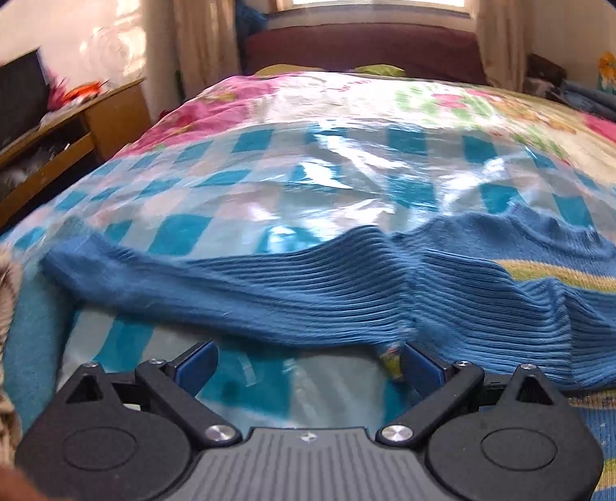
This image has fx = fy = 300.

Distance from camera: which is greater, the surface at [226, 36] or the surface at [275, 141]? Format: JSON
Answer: {"result": "surface at [226, 36]"}
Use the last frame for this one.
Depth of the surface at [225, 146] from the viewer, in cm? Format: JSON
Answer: {"result_cm": 43.6}
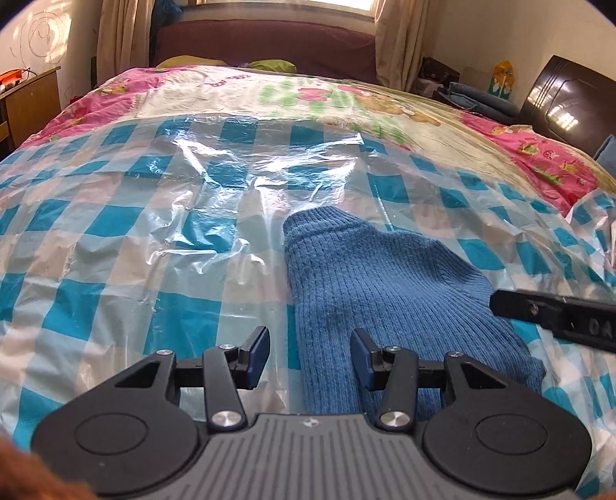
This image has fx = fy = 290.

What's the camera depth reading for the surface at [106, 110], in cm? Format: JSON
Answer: {"result_cm": 49.6}
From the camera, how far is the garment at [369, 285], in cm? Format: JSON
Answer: {"result_cm": 21.0}
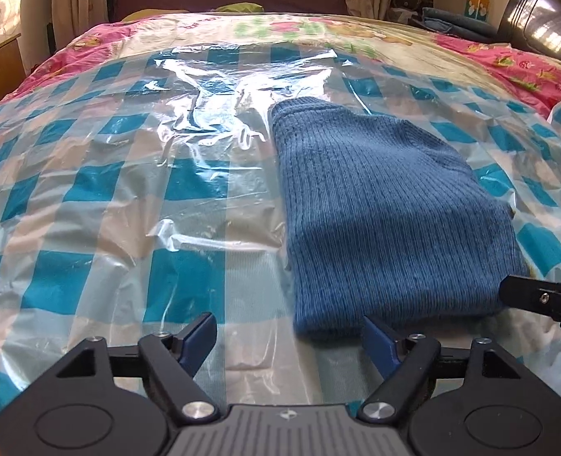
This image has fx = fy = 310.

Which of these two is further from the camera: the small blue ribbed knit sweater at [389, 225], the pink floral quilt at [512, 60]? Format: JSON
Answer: {"result": "pink floral quilt"}
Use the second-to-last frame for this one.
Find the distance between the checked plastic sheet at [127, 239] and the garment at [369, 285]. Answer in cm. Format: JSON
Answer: {"result_cm": 22.7}
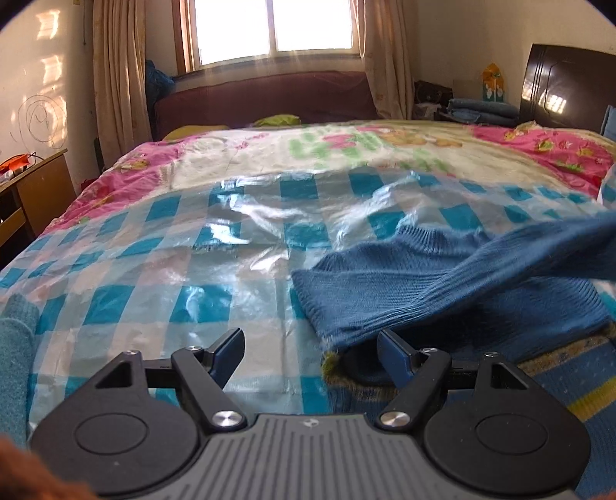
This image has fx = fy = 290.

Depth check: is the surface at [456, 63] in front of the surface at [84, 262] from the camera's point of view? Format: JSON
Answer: {"result": false}
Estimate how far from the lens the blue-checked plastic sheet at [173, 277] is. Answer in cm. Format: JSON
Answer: {"result_cm": 27.6}
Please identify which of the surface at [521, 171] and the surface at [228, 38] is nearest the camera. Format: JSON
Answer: {"result": "surface at [521, 171]"}
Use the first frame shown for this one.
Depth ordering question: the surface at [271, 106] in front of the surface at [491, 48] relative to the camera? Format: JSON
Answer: {"result": true}
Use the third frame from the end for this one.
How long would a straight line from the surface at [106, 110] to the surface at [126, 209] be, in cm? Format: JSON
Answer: {"result_cm": 49.9}
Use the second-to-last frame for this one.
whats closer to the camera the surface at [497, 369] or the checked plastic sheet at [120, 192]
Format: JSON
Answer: {"result": "surface at [497, 369]"}
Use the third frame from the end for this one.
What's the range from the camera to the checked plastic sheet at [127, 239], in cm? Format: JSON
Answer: {"result_cm": 23.8}
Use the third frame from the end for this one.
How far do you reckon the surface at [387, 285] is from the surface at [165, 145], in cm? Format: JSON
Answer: {"result_cm": 36.5}
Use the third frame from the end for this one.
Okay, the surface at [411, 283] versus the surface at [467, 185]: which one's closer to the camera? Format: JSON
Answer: {"result": "surface at [411, 283]"}
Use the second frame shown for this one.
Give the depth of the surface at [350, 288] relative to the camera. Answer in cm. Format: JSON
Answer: {"result_cm": 20.3}
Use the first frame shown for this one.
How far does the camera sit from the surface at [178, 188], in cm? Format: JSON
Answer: {"result_cm": 34.6}
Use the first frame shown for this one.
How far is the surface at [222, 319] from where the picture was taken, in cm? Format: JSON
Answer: {"result_cm": 17.1}
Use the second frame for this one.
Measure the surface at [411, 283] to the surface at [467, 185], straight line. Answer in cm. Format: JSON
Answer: {"result_cm": 36.3}
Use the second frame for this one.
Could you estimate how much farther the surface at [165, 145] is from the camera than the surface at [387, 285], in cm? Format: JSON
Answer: {"result_cm": 14.3}
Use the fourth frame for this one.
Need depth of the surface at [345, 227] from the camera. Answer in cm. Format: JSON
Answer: {"result_cm": 35.9}
